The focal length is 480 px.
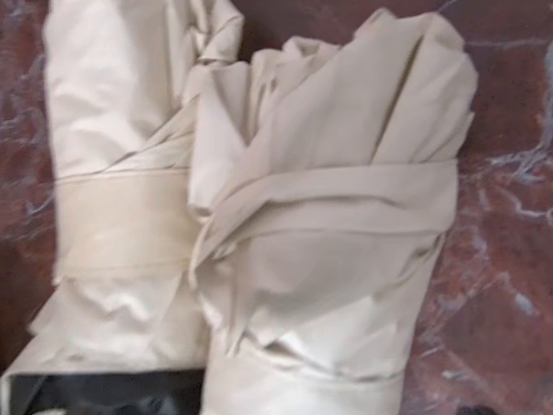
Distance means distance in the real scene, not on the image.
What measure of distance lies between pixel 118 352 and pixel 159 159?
5.4 centimetres

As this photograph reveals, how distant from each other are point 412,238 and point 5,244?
0.199m

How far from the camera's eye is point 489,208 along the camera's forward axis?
0.160 metres

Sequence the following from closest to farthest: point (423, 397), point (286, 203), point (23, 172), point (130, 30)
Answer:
point (286, 203) → point (130, 30) → point (423, 397) → point (23, 172)

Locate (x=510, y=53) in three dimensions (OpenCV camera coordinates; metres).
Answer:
(0.077, -0.048, 0.153)

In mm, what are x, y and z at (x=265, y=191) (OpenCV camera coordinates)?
(-3, -4, 119)

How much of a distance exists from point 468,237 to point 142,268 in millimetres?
107

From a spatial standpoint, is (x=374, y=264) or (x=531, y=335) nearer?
(x=374, y=264)

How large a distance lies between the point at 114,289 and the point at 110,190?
28 mm

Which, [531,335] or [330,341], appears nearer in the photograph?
[330,341]

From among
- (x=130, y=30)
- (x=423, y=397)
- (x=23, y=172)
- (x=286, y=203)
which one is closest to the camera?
(x=286, y=203)

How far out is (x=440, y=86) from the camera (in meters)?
0.117

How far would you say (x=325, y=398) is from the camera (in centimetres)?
12.8

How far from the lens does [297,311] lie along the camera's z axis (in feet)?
0.395

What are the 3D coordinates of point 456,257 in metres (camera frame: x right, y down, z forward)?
(0.061, 0.015, 0.165)

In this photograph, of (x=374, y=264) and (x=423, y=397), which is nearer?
(x=374, y=264)

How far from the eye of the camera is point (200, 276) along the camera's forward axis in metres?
0.133

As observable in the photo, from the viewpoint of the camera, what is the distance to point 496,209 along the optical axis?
15.9 centimetres

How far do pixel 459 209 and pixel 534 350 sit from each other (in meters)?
0.047

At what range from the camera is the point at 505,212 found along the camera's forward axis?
15.8cm

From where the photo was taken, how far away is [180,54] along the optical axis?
0.486 feet

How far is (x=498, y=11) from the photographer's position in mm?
154

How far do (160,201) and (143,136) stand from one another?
19mm
